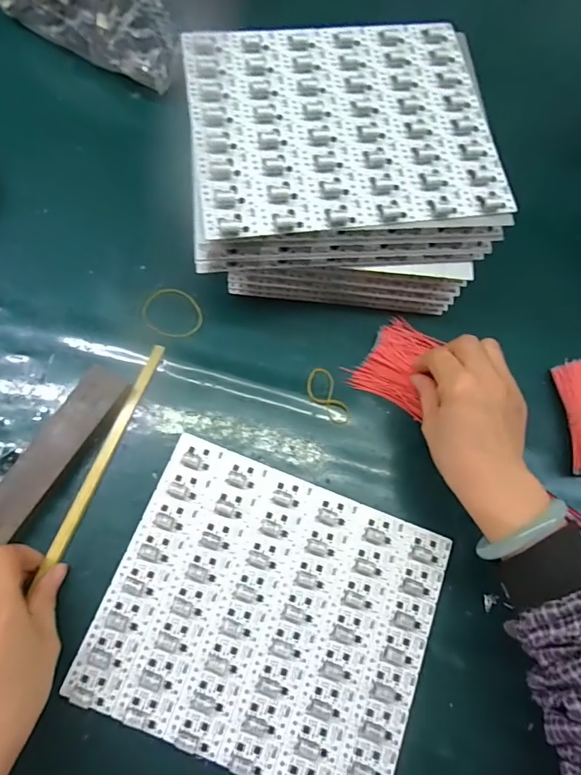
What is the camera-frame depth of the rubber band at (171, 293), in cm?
44.0
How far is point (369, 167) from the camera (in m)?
0.38
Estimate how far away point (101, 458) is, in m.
0.40
